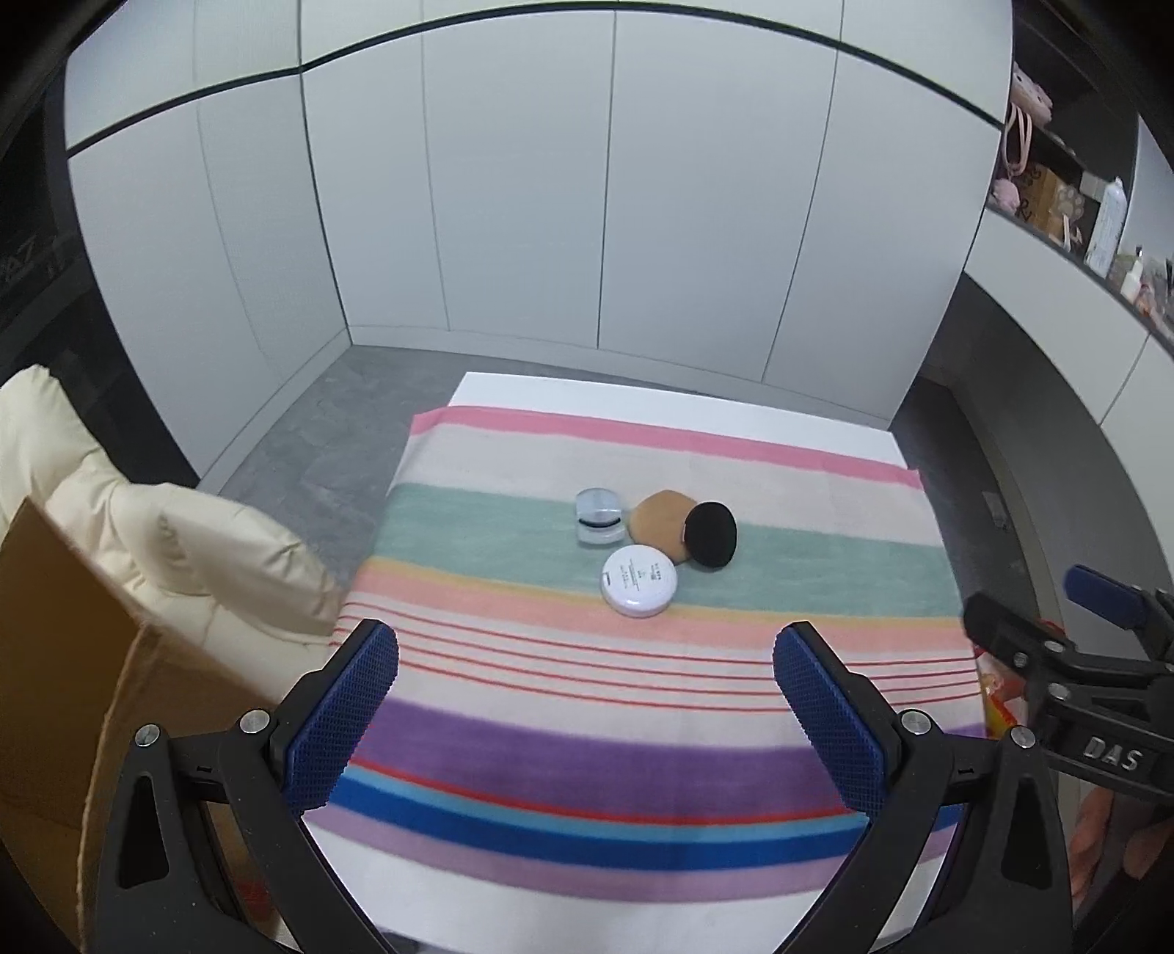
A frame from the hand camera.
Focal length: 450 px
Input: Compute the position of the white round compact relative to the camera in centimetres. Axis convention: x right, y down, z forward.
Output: (4.1, 6.2, 32.5)
